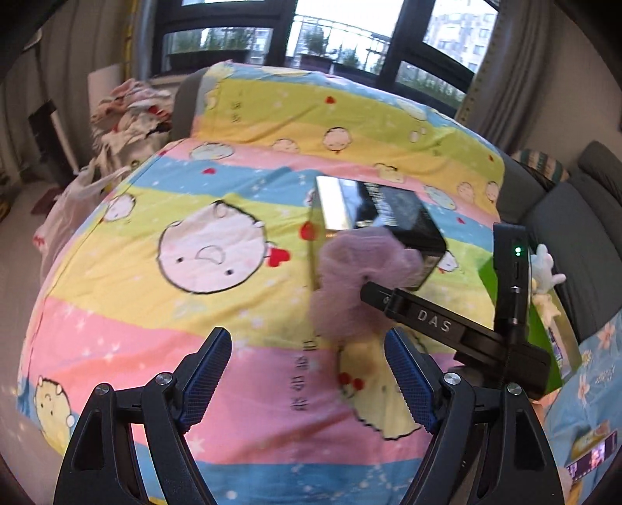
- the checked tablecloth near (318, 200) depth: No checked tablecloth in view
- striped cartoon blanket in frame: Y
